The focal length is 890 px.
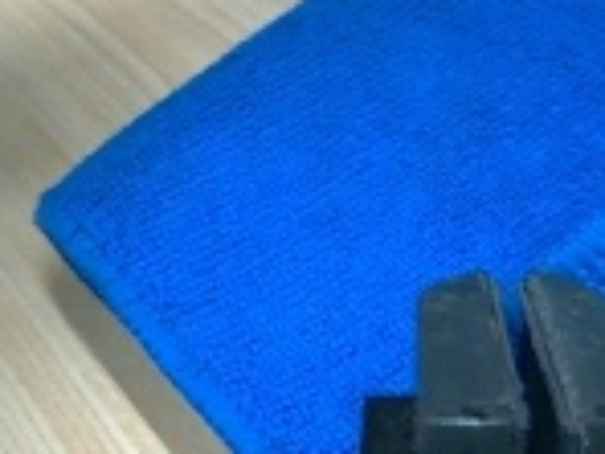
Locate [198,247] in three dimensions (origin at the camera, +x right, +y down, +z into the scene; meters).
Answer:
(-0.019, 0.004, 0.175)

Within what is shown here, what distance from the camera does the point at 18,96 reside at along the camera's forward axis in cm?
23.5

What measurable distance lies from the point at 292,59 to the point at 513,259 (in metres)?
0.073

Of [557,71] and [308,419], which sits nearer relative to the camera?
[308,419]

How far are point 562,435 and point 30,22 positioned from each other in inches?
8.51

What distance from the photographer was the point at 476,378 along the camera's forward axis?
0.081m

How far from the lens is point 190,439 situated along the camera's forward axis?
15.9 centimetres

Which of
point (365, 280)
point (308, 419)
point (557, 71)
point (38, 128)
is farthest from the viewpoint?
point (38, 128)

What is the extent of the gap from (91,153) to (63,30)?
0.063 meters

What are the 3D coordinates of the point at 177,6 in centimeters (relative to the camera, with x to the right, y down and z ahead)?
(-3.1, -5.7, 24.2)

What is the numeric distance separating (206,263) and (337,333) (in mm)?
32

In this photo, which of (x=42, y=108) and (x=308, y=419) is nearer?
(x=308, y=419)

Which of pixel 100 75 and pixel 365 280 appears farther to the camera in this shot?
pixel 100 75

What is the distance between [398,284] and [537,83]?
0.057m

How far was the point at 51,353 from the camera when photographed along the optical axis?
0.181 meters

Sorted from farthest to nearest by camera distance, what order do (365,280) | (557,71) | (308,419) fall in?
(557,71)
(365,280)
(308,419)

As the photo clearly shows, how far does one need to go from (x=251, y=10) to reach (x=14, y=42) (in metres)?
0.065

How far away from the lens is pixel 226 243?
174mm

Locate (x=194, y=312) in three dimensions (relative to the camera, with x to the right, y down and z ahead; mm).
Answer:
(-19, 16, 166)

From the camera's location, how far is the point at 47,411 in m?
0.172

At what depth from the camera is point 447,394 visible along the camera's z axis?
0.079 metres

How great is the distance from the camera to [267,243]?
0.172 metres

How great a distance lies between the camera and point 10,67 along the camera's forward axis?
9.57 inches
